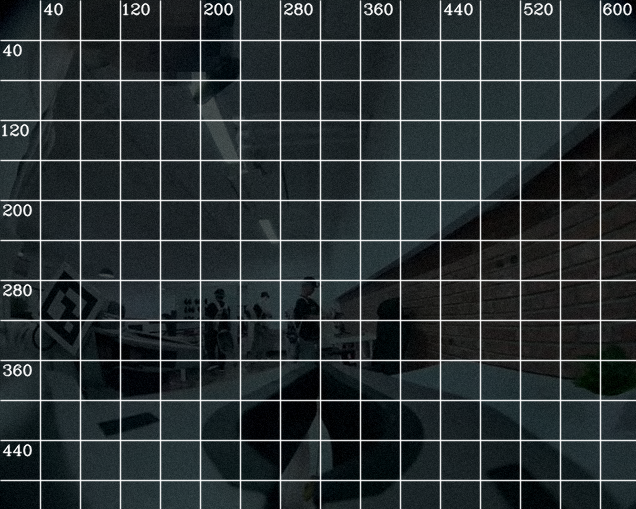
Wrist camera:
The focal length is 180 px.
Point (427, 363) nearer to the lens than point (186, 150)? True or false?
True
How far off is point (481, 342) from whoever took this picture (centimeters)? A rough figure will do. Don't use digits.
Fifty-nine centimetres
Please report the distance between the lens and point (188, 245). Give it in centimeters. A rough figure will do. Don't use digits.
Four hundred seventy centimetres
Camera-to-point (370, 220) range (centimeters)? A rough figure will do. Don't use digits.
One hundred eighty-one centimetres
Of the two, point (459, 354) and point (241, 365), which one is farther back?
Point (241, 365)
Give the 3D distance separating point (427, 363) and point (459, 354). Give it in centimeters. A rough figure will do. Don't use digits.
Thirty-two centimetres
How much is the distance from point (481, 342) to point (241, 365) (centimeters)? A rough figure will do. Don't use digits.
Four hundred eight centimetres
